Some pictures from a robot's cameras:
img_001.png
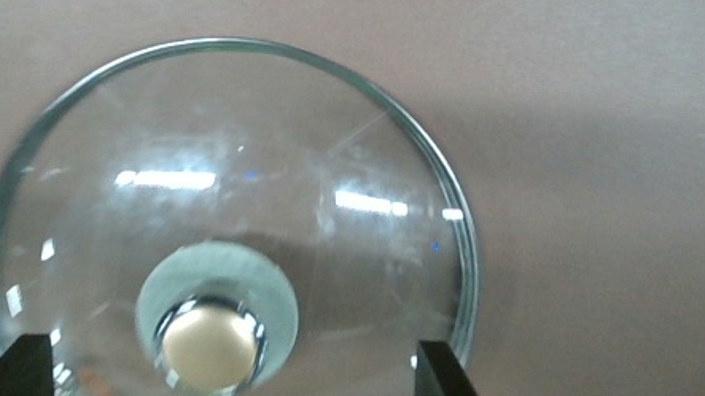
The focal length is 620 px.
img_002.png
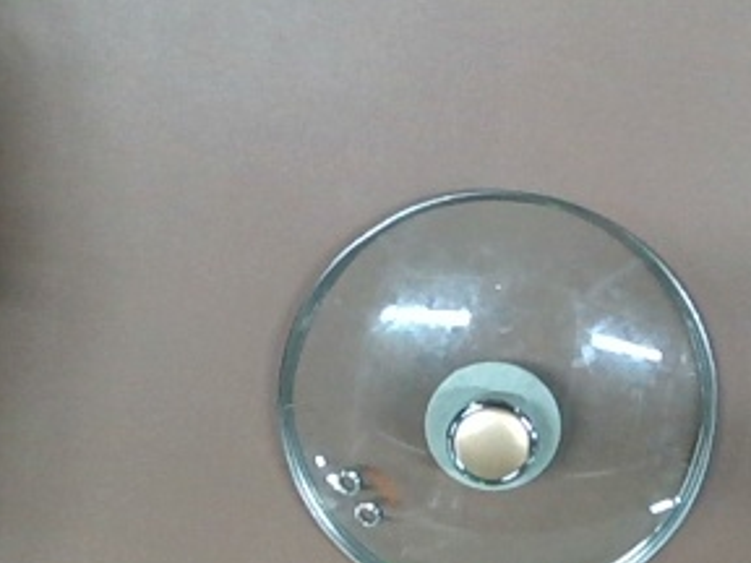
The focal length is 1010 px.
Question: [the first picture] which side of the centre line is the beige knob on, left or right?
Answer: Left.

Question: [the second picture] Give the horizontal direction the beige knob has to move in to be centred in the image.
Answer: Left.

